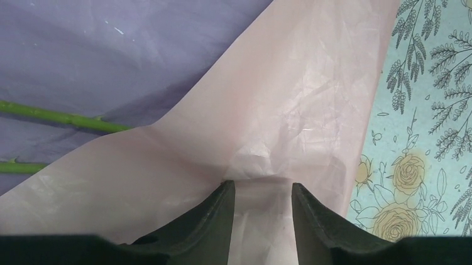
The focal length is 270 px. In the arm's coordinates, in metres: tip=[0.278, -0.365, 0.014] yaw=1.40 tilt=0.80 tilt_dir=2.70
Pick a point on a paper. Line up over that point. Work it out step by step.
Paper: at (445, 166)
Spot straight below the gripper: (260, 184)
Gap right in the image ≈ 0.137 m
Gap up in the image ≈ 0.005 m
Image right, in the arm's axes = (cos(yaw), sin(yaw)) = (cos(1.40), sin(1.40)) = (0.170, 0.985)
Image up, in the arm's axes = (-sin(yaw), cos(yaw)) = (-0.985, 0.170)
Move = gap right × image right + gap up × image up = 0.137 × (0.170, 0.985) + 0.005 × (-0.985, 0.170) = (0.018, 0.136) m
Goal = tip + move = (0.278, -0.365) + (0.018, 0.136) = (0.296, -0.229) m
Distance to move = √(0.018² + 0.136²) = 0.137 m
Lined up already (within 0.02 m)? 0.137 ≥ 0.02, so no
